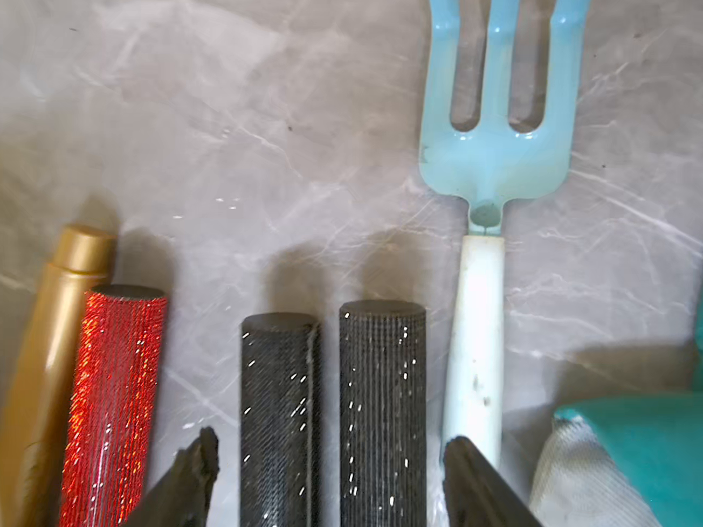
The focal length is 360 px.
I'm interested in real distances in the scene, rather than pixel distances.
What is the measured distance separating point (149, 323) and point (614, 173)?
22.6 cm

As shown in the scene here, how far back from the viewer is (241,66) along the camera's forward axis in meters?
0.19

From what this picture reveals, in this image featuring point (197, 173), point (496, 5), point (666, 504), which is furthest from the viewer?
point (197, 173)

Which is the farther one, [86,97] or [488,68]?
[86,97]

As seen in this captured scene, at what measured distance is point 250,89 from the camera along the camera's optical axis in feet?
0.62

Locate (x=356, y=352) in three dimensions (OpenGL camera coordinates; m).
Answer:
(0.002, -0.033, -0.149)

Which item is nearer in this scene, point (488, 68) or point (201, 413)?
point (488, 68)

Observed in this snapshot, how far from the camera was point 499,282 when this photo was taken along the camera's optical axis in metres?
0.16

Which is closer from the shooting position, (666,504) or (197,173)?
(666,504)

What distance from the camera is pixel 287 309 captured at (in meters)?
0.19

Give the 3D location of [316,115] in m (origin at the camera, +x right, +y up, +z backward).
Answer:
(-0.019, 0.072, -0.184)

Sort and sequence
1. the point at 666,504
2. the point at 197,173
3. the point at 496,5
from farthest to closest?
the point at 197,173, the point at 496,5, the point at 666,504

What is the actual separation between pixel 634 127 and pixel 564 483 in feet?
0.47

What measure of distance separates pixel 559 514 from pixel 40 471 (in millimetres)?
250

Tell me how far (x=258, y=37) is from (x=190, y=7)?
0.05 meters

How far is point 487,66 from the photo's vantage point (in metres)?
0.17

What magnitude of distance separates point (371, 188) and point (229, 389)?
0.13 meters

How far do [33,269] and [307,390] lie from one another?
197 mm

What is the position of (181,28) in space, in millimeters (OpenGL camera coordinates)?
(-96, 124, -193)

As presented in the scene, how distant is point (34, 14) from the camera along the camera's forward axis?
20.8cm

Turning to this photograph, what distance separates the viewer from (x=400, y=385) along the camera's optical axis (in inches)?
5.82

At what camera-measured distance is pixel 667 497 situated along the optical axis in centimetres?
14.0

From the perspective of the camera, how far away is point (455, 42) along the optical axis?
169 mm
